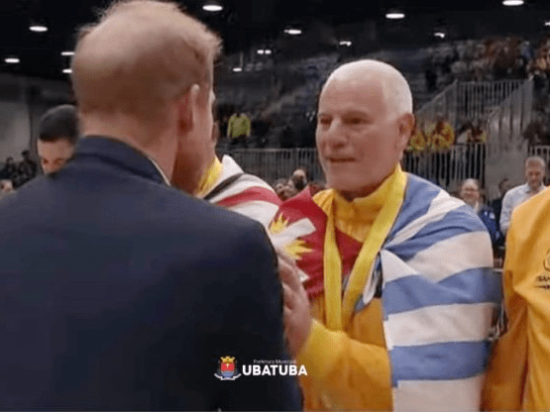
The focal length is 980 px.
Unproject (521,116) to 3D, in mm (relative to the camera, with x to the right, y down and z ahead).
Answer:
(3618, -1315, 14391)

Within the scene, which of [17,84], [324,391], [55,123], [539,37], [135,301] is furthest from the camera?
[17,84]

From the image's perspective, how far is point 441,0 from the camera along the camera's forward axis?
1802 cm

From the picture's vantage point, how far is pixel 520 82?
15026 mm

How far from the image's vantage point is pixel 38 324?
127cm

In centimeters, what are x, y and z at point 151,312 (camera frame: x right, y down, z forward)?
(-15, 13, 122)

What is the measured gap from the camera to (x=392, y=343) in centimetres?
189

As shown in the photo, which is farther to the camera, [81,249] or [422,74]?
[422,74]

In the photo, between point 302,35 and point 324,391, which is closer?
point 324,391

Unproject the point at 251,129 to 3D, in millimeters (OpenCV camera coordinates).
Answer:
(-473, -1528, 19448)

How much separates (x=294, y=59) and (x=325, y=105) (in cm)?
1890

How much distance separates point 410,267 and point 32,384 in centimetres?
91

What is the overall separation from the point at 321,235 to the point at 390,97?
0.33m

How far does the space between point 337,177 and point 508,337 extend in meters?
0.49

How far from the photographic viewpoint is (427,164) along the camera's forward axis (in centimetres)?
1394

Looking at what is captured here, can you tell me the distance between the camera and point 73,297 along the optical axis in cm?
125

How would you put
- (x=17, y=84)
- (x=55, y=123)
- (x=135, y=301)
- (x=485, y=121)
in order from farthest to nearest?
(x=17, y=84) → (x=485, y=121) → (x=55, y=123) → (x=135, y=301)

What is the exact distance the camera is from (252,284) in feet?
4.03

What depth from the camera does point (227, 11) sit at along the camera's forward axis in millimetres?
17567

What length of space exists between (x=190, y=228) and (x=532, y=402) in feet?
3.21

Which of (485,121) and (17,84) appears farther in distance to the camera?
(17,84)

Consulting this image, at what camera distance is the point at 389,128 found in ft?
6.95

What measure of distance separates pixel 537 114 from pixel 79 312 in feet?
45.8
